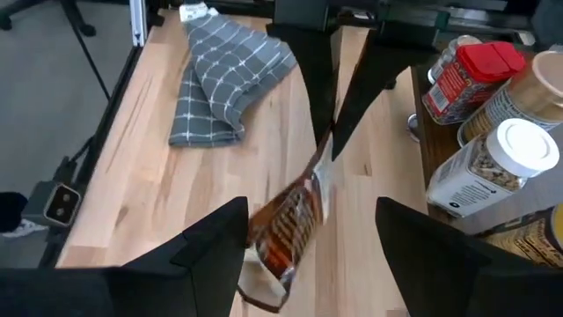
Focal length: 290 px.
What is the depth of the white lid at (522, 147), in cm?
22.8
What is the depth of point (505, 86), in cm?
27.0
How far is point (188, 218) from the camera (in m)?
0.384
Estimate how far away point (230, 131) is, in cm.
43.6
